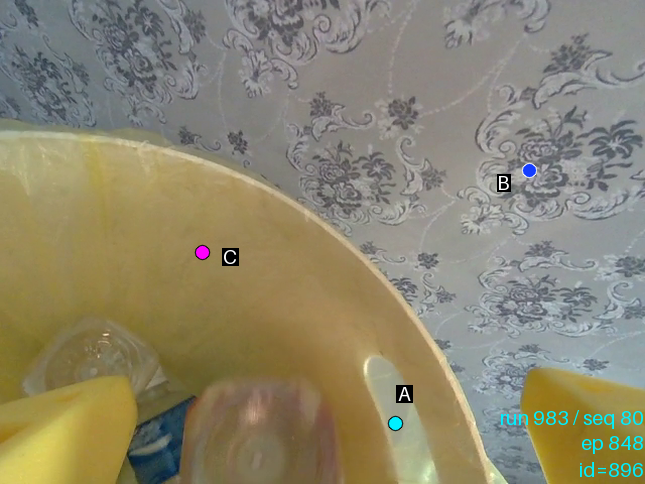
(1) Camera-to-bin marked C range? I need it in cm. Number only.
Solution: 20
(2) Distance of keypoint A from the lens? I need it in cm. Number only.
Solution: 19
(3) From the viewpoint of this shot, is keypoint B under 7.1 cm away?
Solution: no
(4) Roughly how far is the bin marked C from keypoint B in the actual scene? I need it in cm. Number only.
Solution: 15
